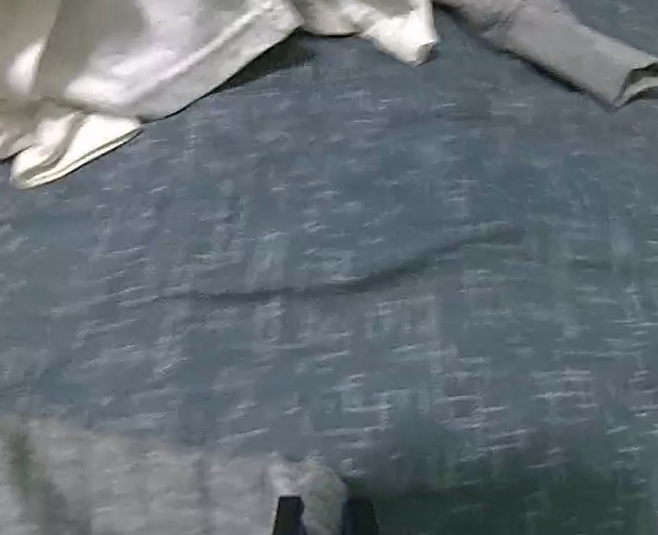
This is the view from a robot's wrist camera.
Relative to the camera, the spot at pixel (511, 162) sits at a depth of 21.7 cm.
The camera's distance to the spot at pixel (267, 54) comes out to 26.7 cm.
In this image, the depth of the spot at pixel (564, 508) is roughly 13.3 cm.
